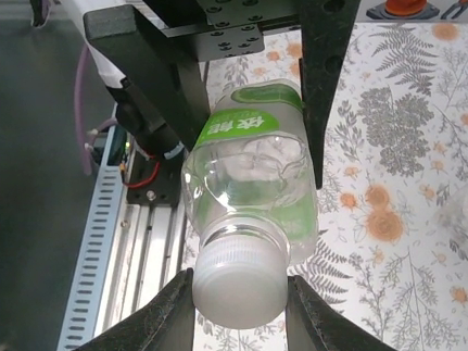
Query: Give the horizontal offset in the image from the fingertips to the bottle at pixel (x=248, y=176).
Result: right by 0.2 centimetres
Query: What distance is the small round white plastic cap from the robot's fingertips?
Result: 1.6 centimetres
Query: Give me the depth of the bottle at pixel (x=248, y=176).
Result: 16.9 centimetres
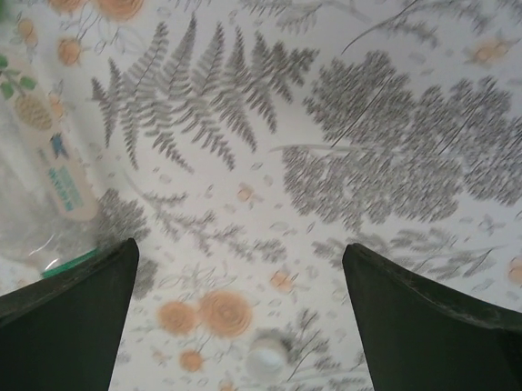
Query: Give the horizontal offset in the image from the fingertips to the bottle at pixel (x=30, y=199).
Result: left by 17.2 centimetres
Query: Give me the depth of the bottle at pixel (x=30, y=199).
Result: 28.9 centimetres
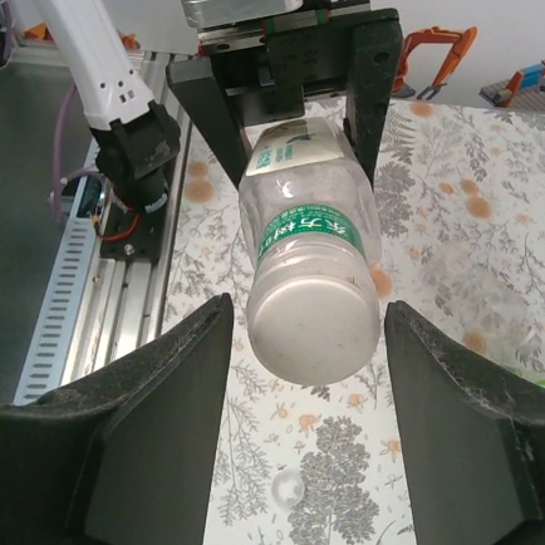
Query: Give the horizontal offset in the image from the fingertips to the green label at pixel (x=304, y=217).
Result: left by 0.2 centimetres
Query: Give me the depth of the white cap at pixel (x=313, y=305).
Result: 14.1 centimetres
